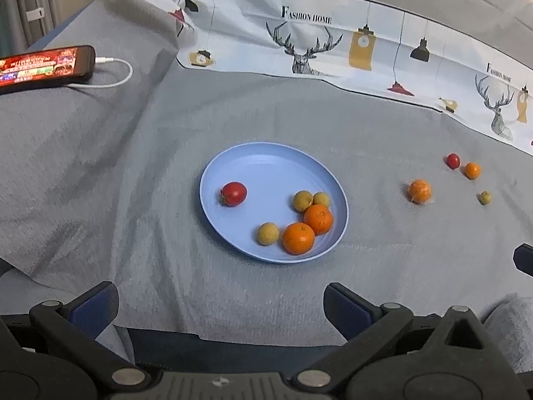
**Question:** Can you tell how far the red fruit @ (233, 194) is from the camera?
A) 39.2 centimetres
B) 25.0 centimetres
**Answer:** A

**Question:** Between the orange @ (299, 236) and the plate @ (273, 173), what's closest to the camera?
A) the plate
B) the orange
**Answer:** B

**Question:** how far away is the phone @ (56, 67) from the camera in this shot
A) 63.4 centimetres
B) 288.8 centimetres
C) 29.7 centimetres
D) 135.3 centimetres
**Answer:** C

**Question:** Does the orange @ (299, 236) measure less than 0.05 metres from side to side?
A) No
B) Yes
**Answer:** B

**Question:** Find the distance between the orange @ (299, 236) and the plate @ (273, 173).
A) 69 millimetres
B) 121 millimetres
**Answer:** B

